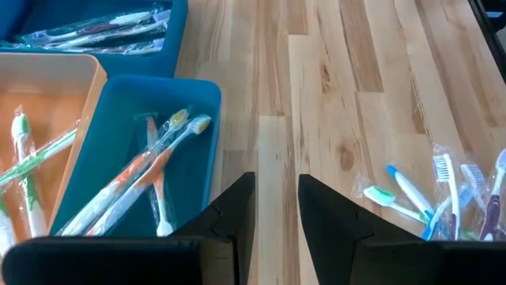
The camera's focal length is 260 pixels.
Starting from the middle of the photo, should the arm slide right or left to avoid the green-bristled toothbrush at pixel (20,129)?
right

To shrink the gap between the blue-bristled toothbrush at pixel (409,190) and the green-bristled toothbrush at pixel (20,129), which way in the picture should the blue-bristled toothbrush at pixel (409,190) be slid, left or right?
left

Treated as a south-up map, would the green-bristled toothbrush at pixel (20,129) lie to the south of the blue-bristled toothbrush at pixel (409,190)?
yes

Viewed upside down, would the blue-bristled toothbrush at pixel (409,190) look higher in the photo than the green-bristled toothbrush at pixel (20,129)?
yes

